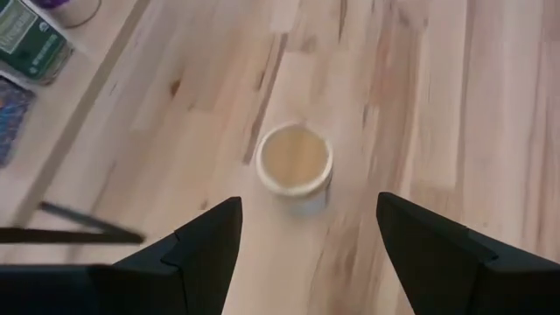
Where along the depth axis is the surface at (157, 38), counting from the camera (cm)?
42.4

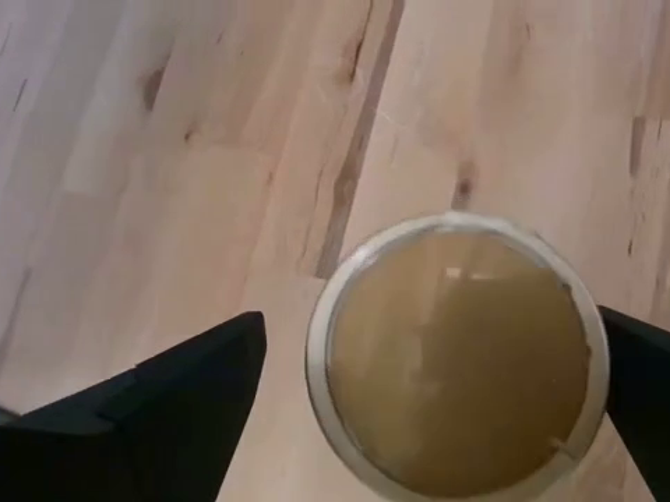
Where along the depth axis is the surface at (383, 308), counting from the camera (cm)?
9.2

